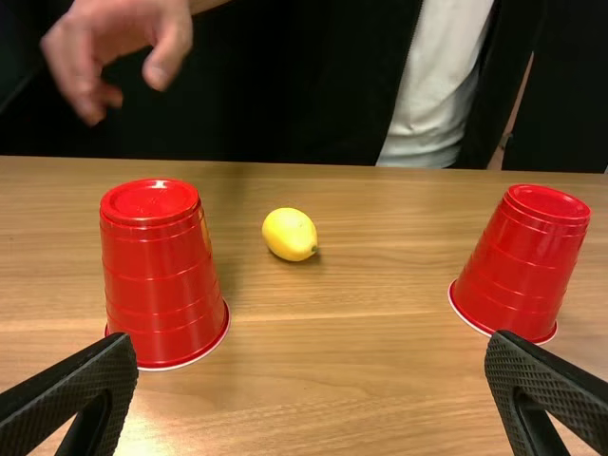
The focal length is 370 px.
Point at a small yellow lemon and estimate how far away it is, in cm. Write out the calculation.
Location: (288, 230)
Edges: (262, 234), (316, 234)
Size in the image = 316 - 262 = 54 px
Actual size ≈ 5.5 cm
Depth = focal length × actual size / size in the image = 370 × 5.5 / 54 = 37.7 cm
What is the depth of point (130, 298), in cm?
24.3
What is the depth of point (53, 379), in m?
0.064
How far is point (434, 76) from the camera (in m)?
0.618
